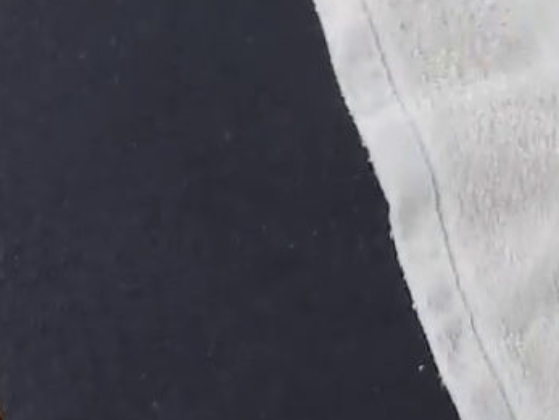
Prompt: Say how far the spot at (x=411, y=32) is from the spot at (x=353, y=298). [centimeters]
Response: roughly 8.2 centimeters

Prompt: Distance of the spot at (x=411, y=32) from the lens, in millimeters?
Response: Roughly 257 millimeters.

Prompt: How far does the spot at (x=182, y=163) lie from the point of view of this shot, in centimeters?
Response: It's 24.6 centimeters away.

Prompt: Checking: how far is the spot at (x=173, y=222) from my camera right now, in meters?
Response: 0.241 meters.

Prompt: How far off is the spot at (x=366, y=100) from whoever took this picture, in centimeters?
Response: It's about 25.1 centimeters away.

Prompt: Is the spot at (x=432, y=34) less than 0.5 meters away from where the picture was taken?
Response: Yes.

